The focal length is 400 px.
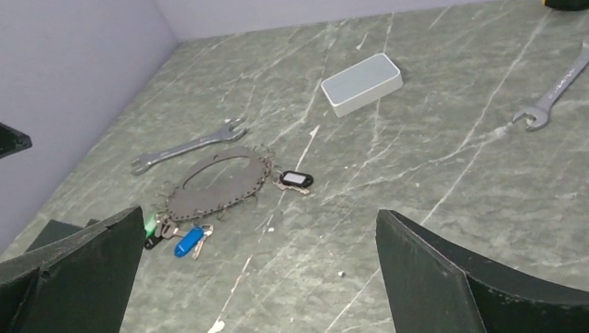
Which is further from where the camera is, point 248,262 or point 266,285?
point 248,262

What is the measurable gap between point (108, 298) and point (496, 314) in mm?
99

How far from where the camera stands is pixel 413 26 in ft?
2.15

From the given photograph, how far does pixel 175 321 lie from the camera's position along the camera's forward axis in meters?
0.46

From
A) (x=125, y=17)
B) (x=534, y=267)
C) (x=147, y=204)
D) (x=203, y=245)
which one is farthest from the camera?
(x=125, y=17)

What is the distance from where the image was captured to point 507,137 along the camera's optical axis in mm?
450

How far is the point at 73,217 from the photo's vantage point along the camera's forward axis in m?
0.67

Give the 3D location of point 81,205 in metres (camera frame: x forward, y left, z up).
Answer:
(0.688, 0.377, -0.069)

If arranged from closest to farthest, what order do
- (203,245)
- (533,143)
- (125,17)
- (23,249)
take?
1. (533,143)
2. (203,245)
3. (23,249)
4. (125,17)

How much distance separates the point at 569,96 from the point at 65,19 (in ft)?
2.78

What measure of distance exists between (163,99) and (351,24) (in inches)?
16.00

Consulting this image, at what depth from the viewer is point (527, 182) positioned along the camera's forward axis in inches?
16.05

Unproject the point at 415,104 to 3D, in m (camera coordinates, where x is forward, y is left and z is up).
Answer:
(0.539, -0.159, 0.083)

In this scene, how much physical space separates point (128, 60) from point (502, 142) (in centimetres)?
78.5

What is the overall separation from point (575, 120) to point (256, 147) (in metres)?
0.39

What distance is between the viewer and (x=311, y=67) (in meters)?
0.69

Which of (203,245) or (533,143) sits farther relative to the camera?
(203,245)

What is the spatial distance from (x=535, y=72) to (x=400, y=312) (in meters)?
0.48

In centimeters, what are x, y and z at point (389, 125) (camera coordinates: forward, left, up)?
(53.1, -12.3, 5.4)

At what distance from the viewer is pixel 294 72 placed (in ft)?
2.29

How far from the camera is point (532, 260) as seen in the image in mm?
358

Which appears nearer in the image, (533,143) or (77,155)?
(533,143)

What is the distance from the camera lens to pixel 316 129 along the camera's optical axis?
0.58 metres
